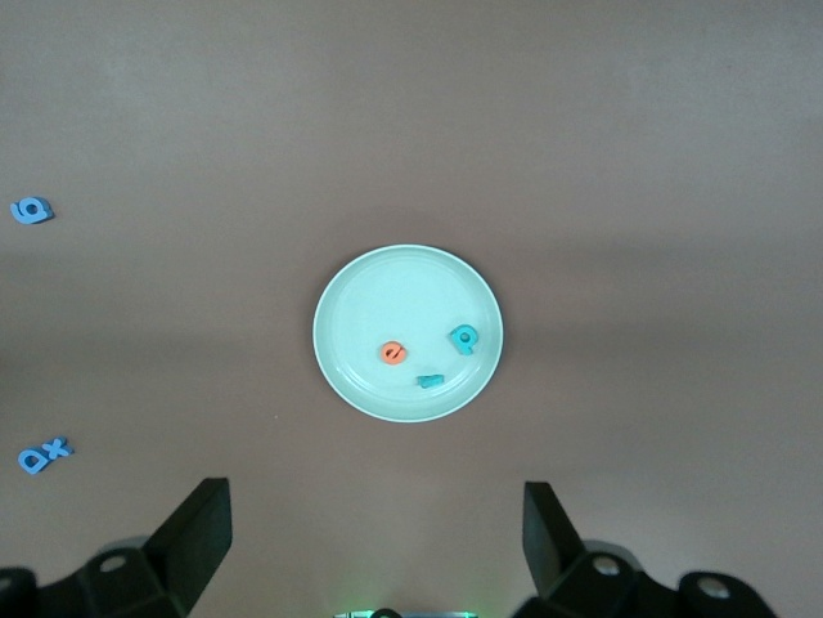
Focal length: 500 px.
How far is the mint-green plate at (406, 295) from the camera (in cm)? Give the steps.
Real size ≈ 19.7 cm
Opposite edges: (314, 333), (502, 333)
Size in the image = 502 − 314 = 188 px
Distance = focal length × real size / size in the image = 500 × 19.7 / 188 = 52.4 cm
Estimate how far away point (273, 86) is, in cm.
47.0
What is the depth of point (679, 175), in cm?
49.6
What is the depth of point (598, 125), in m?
0.48
